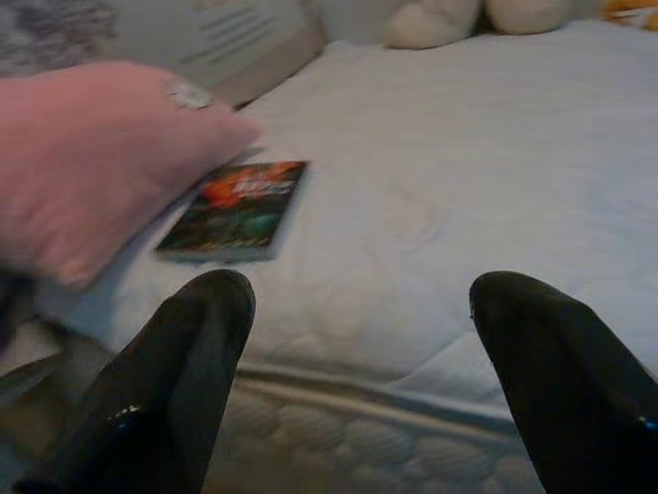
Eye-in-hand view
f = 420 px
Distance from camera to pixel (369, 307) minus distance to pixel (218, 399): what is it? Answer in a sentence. The range offset of pixel (369, 307) beyond pixel (218, 399) is 0.294 m.
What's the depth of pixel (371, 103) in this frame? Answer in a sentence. The distance from the camera to pixel (371, 103) comes out to 0.809 m.
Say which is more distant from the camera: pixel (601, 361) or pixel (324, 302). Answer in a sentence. Comparing how far pixel (601, 361) and pixel (324, 302) are from the camera, the farther is pixel (324, 302).
